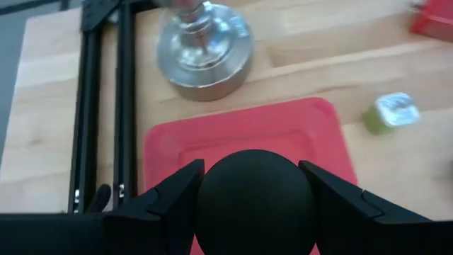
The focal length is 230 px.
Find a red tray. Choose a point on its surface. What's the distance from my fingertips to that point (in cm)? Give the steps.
Where the fingertips would meet: at (249, 169), depth ≈ 11.0 cm
Red tray: at (291, 128), depth ≈ 27.3 cm
Ahead = object depth − fingertip depth = 27.3 − 11.0 = 16.3 cm
Right of the fingertips ≈ 6.6 cm
Down from the fingertips ≈ -2.0 cm
Straight-line distance = √(ahead² + right² + down²) = √(16.3² + 6.6² + (-2.0)²) = 17.7 cm
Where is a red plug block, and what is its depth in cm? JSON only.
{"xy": [433, 25], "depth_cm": 27.7}
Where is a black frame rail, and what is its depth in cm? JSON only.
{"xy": [85, 149], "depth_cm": 28.3}
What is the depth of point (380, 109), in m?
0.236
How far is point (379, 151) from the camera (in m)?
0.259
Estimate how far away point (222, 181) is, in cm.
8.2
